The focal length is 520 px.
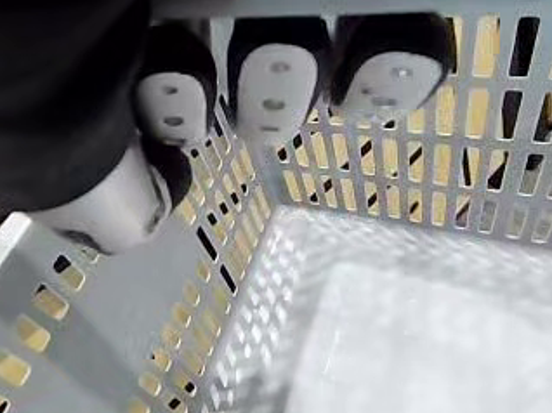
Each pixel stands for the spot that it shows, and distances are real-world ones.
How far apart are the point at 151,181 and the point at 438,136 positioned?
22.1cm

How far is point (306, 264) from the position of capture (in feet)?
1.173

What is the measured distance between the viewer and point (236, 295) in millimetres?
342

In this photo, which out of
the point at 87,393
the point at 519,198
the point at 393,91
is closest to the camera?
the point at 393,91

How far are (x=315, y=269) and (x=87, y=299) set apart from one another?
180mm

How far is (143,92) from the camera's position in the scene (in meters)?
0.084

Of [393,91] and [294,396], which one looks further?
[294,396]

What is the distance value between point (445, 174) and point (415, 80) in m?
0.260

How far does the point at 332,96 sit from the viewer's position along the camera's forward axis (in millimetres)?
103

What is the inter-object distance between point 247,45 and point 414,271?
0.953 ft

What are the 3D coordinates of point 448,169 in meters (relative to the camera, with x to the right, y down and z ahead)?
(0.093, -0.022, 0.313)

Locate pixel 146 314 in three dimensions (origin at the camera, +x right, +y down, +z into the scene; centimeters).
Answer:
(-6.1, 5.2, 24.8)

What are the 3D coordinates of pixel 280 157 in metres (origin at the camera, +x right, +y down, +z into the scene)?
(0.002, -0.033, 0.351)

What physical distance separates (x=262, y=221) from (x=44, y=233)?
0.645 feet

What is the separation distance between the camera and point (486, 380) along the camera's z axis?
336 millimetres

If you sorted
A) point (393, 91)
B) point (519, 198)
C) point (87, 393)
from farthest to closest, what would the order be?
point (519, 198) > point (87, 393) > point (393, 91)

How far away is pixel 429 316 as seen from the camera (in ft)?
1.125

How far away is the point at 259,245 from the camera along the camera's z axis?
358 millimetres

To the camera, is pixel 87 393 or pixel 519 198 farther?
pixel 519 198

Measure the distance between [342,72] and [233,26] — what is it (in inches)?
0.84

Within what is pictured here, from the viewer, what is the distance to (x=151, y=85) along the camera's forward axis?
8.3cm

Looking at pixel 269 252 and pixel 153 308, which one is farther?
pixel 269 252

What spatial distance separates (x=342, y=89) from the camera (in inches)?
3.83
